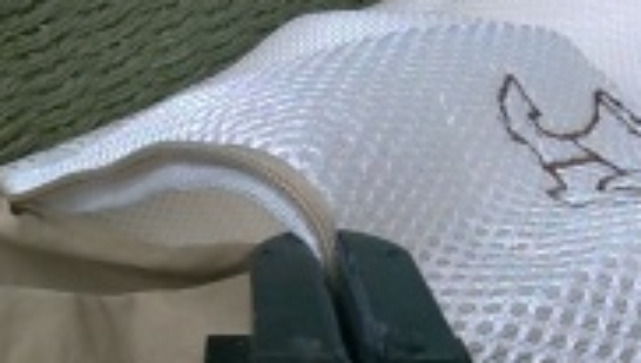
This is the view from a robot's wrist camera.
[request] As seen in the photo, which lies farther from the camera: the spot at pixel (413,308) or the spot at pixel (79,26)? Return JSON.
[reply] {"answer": "spot at pixel (79,26)"}
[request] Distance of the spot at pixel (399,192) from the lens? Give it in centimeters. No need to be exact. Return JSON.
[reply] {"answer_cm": 19}
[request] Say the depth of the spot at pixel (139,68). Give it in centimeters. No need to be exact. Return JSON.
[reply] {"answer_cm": 30}
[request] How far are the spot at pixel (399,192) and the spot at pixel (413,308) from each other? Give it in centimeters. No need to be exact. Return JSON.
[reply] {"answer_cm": 10}
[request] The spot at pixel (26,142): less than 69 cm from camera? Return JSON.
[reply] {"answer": true}
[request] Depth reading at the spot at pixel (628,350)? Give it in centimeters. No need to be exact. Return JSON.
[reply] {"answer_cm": 17}
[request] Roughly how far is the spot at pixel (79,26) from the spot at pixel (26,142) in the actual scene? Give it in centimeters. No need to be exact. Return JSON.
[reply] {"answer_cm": 5}
